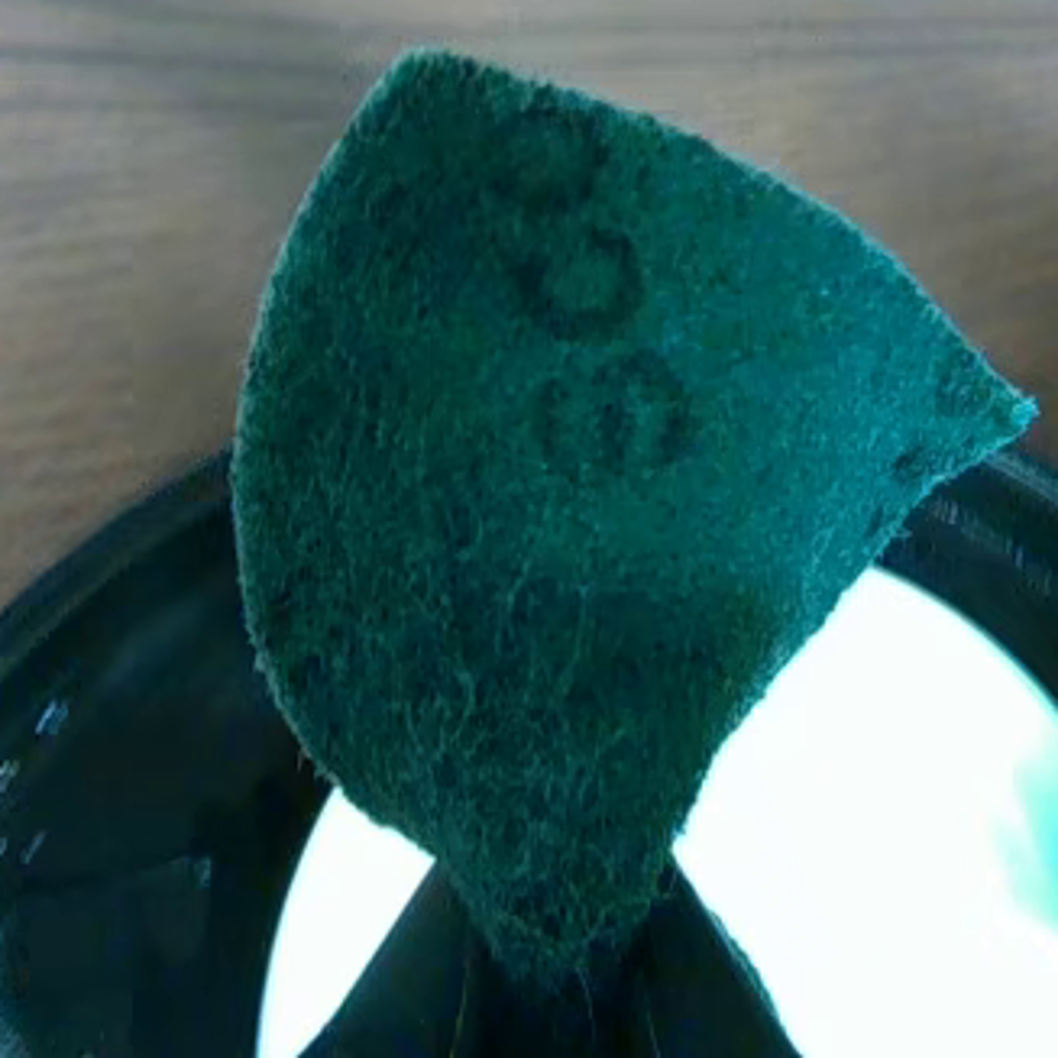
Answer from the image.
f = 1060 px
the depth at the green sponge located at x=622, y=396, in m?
Approximately 0.074 metres.
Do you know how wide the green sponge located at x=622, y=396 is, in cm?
Probably around 4.6 centimetres.
